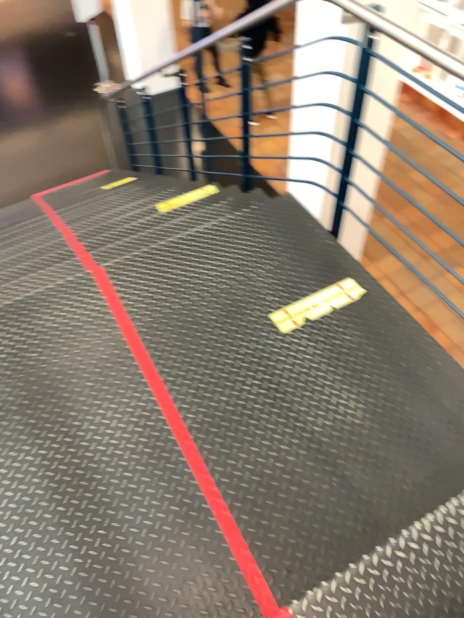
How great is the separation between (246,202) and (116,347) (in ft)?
3.98

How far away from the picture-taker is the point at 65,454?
1.74 m

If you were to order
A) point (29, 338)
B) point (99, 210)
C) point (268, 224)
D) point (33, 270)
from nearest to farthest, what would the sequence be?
point (29, 338) < point (268, 224) < point (33, 270) < point (99, 210)

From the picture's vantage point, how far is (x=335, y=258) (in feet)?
7.34

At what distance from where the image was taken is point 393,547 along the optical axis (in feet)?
4.51

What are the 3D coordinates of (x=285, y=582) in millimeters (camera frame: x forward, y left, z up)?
(1472, -155, -797)

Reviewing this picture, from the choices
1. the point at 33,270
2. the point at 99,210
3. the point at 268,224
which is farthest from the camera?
the point at 99,210

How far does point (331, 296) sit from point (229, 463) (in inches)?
32.1

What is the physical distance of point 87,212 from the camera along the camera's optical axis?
364 centimetres

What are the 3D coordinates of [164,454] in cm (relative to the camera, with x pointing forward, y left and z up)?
(173, 22, -51)

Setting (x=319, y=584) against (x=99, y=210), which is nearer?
(x=319, y=584)

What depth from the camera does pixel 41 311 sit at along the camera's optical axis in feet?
7.23

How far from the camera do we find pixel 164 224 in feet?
9.04

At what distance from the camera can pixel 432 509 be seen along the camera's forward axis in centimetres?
150

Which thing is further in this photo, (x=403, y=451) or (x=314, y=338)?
(x=314, y=338)

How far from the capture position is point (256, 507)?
162cm

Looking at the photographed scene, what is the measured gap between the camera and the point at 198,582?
148 centimetres

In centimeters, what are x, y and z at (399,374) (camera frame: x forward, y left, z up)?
(189, -61, -26)

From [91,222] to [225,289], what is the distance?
1.44 meters

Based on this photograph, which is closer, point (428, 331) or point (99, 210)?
point (428, 331)

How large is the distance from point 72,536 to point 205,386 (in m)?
0.64

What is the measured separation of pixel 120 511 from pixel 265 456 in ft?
1.62

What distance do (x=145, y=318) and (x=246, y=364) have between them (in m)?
0.47
